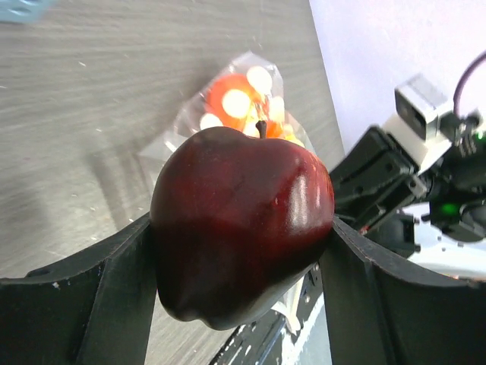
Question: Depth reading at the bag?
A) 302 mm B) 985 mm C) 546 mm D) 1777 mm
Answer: A

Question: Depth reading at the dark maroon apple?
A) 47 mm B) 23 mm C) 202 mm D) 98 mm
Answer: D

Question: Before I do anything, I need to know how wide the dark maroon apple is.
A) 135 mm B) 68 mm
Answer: B

